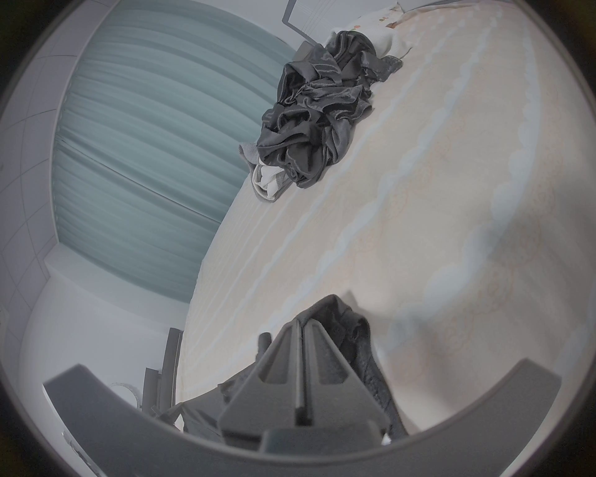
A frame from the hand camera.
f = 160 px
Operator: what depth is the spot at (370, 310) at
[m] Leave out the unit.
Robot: 0.091
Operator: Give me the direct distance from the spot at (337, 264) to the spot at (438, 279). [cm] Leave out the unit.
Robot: 7.5
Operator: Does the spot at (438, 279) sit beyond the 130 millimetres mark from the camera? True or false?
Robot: False
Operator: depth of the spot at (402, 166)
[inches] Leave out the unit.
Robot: 4.4
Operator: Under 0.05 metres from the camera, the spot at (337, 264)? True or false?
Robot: False
